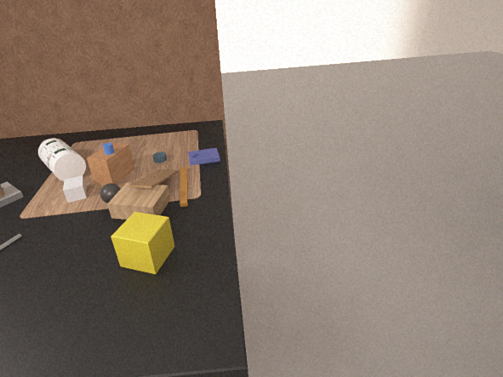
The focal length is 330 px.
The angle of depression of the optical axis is 33°.
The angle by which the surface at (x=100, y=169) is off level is 90°.
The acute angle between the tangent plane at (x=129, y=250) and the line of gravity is 0°.
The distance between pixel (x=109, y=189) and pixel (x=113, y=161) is 91mm.
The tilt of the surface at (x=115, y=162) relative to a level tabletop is 90°.
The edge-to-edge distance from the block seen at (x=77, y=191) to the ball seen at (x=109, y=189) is 44mm.
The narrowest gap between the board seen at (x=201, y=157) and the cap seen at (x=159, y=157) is 53mm.
